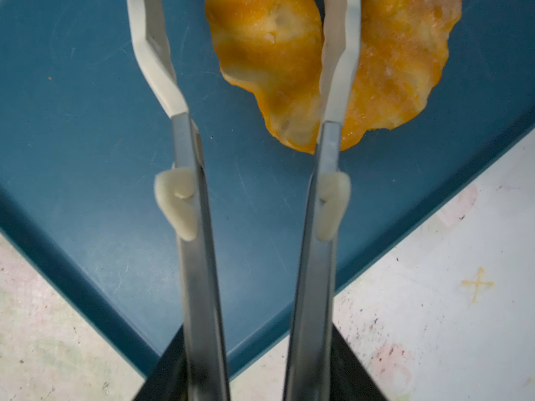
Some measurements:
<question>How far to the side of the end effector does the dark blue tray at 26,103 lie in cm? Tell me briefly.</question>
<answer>About 13.6 centimeters to the left.</answer>
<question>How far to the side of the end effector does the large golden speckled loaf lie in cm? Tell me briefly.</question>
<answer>About 0.6 centimeters to the right.</answer>
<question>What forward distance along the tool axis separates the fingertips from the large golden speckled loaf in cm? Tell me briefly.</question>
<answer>8.6 centimeters more.</answer>
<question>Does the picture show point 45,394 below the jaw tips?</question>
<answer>Yes.</answer>
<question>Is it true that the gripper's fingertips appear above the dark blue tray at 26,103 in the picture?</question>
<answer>No.</answer>
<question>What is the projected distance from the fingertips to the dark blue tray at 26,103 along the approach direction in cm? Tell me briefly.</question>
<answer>Close to 10.2 centimeters.</answer>
